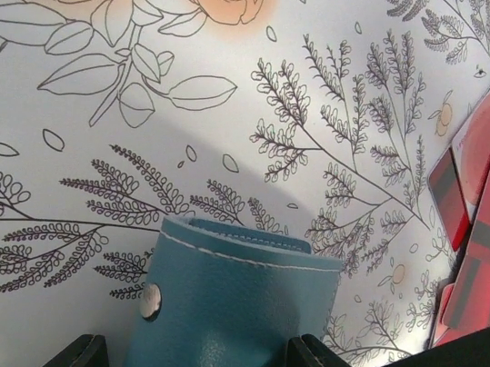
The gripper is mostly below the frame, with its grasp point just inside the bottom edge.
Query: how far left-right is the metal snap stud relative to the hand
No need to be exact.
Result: left: 1 centimetre
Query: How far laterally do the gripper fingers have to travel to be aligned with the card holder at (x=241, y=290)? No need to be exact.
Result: right: 1 centimetre
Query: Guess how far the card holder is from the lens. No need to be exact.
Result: approximately 9 centimetres
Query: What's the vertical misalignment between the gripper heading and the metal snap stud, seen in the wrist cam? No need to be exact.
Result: up: 2 centimetres
